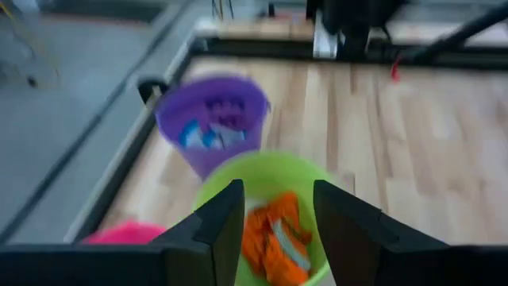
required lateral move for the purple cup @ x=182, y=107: left
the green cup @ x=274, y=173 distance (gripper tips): 20cm
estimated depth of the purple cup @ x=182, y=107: 39cm
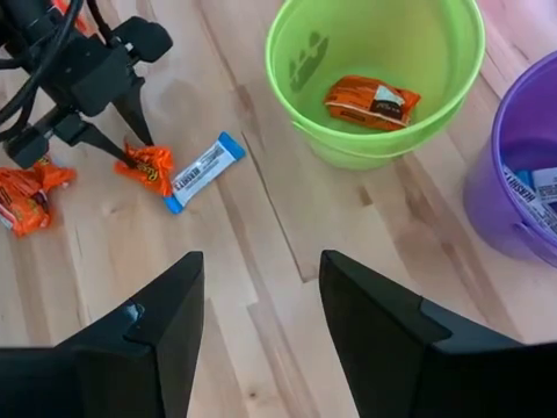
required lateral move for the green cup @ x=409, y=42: right
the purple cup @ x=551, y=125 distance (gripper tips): 33cm
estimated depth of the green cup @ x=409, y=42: 32cm
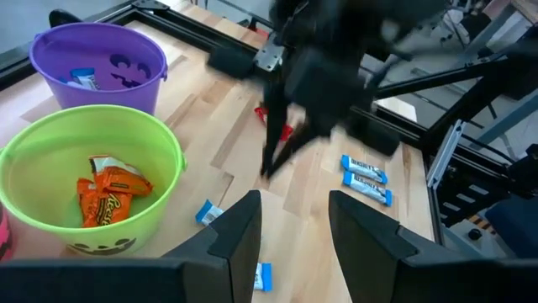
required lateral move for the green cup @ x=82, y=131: left
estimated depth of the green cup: 30cm
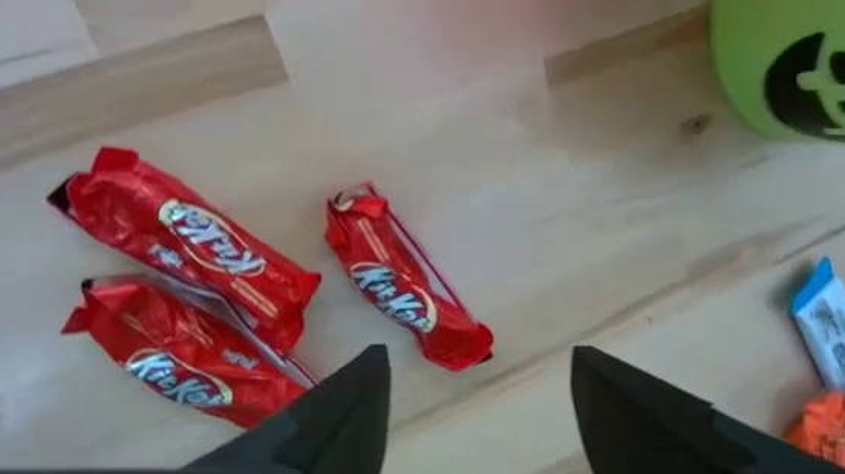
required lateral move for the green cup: right
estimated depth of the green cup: 17cm
